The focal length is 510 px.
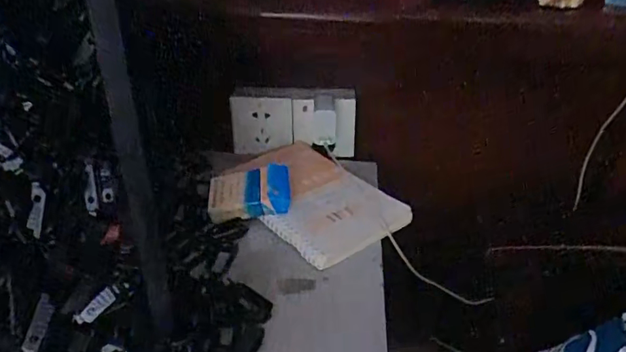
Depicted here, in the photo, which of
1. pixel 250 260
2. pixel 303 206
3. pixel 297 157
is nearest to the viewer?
pixel 250 260

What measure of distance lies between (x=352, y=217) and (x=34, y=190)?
0.338m

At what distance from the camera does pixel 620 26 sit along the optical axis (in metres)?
0.667

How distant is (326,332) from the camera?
48.2 cm

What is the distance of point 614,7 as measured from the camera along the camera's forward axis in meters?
0.653

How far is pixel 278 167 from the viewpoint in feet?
1.993

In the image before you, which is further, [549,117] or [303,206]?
[549,117]

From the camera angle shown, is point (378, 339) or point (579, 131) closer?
point (378, 339)

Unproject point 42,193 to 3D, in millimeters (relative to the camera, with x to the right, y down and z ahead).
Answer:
(-211, 14, 400)

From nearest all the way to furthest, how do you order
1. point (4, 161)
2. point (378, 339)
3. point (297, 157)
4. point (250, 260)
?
point (4, 161), point (378, 339), point (250, 260), point (297, 157)

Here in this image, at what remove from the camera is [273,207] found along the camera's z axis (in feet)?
1.919

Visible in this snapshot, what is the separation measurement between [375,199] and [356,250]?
89mm

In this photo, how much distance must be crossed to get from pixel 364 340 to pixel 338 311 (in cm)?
3.8

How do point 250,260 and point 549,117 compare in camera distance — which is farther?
point 549,117

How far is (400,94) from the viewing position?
2.616 ft

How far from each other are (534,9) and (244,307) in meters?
0.480

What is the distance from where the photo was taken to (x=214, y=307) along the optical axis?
47.0 centimetres

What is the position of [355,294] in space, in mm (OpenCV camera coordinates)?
(43, 121, 521)

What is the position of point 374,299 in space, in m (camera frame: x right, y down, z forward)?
(0.063, 0.126, 0.520)

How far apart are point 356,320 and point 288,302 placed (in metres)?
0.069

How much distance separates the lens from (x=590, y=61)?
0.676 m

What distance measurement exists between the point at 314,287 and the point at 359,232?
9.7cm

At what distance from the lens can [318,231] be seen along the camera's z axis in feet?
1.896
